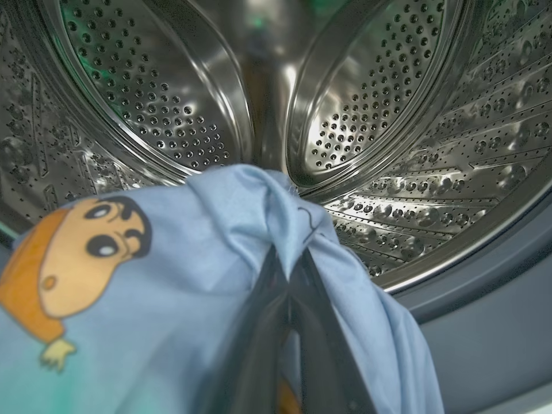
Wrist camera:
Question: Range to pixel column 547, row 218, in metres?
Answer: 0.136 metres

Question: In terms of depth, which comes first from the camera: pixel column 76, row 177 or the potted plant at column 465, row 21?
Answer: This photo doesn't show any potted plant.

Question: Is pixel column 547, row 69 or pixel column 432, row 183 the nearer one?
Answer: pixel column 547, row 69

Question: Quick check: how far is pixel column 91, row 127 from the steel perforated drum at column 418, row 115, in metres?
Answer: 0.418 metres

